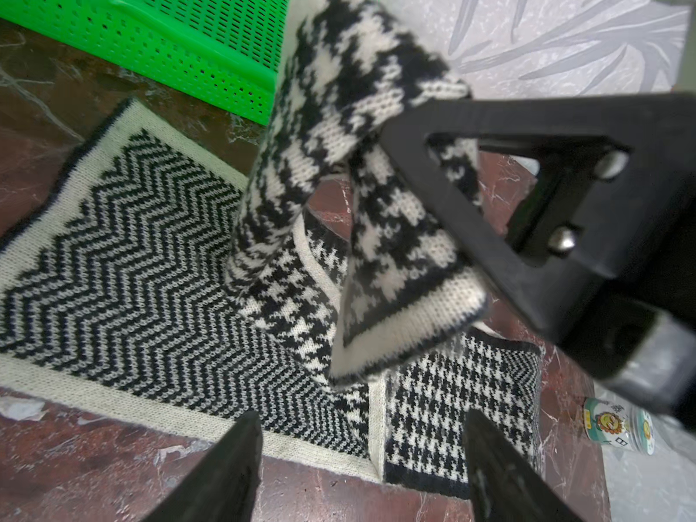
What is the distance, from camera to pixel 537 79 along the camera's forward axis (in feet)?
1.615

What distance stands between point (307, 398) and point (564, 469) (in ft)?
1.716

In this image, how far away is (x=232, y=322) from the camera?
25.9 centimetres

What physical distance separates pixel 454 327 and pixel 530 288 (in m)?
0.030

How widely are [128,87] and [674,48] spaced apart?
2.374ft

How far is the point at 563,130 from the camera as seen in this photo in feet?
0.245

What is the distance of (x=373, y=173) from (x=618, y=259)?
0.075 m

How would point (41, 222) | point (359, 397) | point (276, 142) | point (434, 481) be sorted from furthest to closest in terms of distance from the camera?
point (434, 481) > point (359, 397) > point (41, 222) > point (276, 142)

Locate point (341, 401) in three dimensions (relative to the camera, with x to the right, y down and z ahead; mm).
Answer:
(-5, 132, 295)

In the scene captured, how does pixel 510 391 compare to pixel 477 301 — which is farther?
pixel 510 391

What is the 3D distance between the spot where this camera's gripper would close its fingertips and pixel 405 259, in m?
0.055

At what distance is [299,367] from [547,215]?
245 millimetres

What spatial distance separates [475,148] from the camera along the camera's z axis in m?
0.096

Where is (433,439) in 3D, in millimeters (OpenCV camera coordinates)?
(103, 200, 347)

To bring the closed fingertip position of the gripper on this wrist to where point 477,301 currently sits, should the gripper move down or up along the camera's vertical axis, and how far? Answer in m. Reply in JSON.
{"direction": "up", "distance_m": 0.037}

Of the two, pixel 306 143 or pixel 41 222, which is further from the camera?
pixel 41 222

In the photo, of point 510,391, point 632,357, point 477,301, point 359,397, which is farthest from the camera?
point 510,391

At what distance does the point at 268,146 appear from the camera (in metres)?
0.127

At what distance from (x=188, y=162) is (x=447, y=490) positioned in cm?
43.8

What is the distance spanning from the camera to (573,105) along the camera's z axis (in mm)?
74

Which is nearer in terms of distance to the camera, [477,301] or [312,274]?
[477,301]

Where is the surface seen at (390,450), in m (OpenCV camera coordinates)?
(0.047, 0.193, 0.316)

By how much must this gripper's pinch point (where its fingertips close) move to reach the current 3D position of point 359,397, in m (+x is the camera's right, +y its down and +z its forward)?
(0.008, 0.084, 0.212)

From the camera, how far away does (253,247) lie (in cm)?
16.0

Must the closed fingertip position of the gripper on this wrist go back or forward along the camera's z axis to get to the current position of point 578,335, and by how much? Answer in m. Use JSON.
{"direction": "back", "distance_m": 0.020}

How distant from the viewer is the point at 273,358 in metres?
0.270

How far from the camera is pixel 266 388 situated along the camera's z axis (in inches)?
10.33
